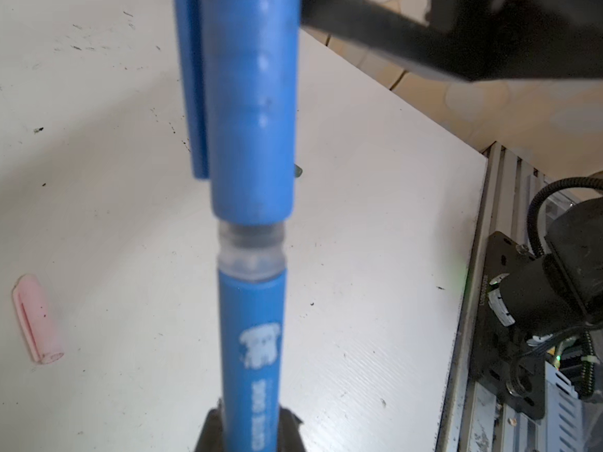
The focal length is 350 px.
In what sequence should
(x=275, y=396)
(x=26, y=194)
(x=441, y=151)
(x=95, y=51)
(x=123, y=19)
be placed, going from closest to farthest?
(x=275, y=396), (x=26, y=194), (x=95, y=51), (x=123, y=19), (x=441, y=151)

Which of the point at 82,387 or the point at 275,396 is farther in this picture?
the point at 82,387

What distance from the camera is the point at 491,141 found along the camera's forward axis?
629 millimetres

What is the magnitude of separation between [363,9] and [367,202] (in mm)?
325

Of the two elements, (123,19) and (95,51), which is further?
(123,19)

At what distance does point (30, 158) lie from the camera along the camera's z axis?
0.27m

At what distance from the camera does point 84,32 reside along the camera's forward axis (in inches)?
14.51

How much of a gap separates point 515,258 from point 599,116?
267mm

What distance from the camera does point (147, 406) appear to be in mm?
214

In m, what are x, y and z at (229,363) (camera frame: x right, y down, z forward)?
(-0.013, 0.022, 0.058)

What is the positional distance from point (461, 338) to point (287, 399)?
19.5 cm

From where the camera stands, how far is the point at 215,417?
0.08 metres

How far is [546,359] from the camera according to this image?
401 millimetres

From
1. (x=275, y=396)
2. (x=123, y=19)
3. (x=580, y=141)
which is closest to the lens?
(x=275, y=396)

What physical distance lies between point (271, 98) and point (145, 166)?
30.4 centimetres

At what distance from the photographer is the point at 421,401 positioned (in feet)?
1.01

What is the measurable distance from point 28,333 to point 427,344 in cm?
32.6

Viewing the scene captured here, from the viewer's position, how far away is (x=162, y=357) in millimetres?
233

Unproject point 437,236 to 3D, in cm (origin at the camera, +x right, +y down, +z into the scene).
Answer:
(15.4, 1.2, 43.2)

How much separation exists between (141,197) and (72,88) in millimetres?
140

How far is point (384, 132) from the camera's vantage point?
0.50m

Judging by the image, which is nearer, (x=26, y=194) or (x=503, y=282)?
(x=26, y=194)

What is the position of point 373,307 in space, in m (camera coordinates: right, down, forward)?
(0.065, 0.072, 0.337)
